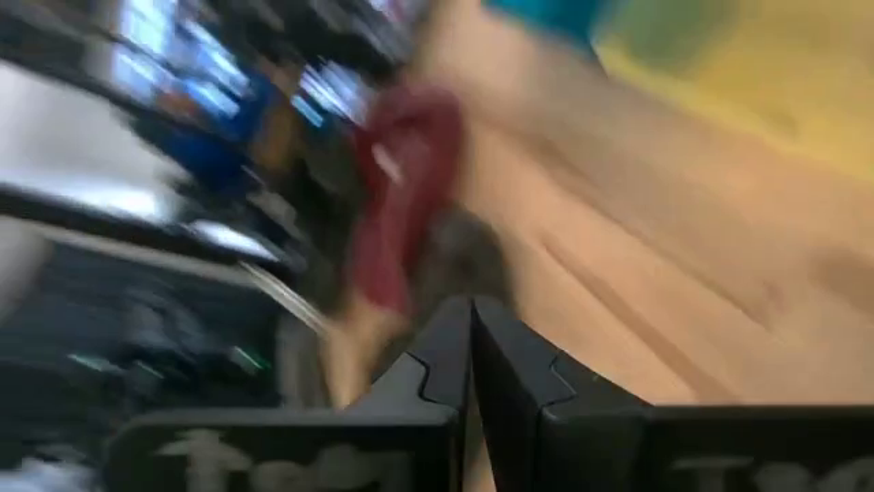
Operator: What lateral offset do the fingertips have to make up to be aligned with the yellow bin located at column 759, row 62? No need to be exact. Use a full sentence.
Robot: Lining my fingers up with the yellow bin takes a sideways move of 15 cm right.
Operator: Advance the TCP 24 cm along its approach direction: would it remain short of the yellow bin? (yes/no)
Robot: no
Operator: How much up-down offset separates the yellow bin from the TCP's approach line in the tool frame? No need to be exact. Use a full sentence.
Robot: The vertical component of the yellow bin's offset from the gripper axis, in the wrist image, is 7 cm up.
